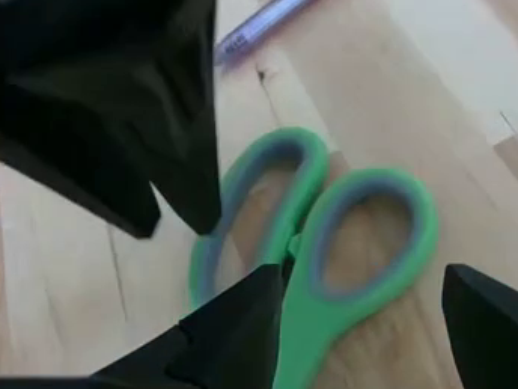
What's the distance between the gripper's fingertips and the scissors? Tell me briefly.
About 0.036 m.
